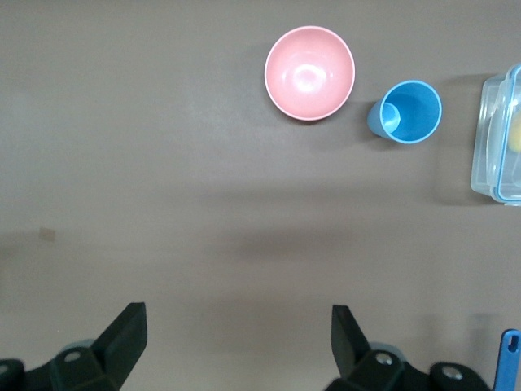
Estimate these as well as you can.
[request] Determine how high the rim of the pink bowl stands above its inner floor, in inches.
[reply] 1.6 in
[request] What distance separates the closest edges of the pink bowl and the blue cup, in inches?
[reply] 1.4 in
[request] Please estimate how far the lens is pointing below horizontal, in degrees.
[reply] 81 degrees
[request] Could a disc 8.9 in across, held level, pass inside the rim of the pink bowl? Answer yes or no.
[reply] No
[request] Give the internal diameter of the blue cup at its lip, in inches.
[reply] 3.0 in
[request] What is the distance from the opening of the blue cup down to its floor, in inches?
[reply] 4.0 in
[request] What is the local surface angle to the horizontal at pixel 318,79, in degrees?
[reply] 12 degrees
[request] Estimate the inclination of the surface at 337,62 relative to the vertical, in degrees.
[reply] 40 degrees
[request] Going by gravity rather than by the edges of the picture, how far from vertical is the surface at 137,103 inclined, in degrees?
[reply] 90 degrees
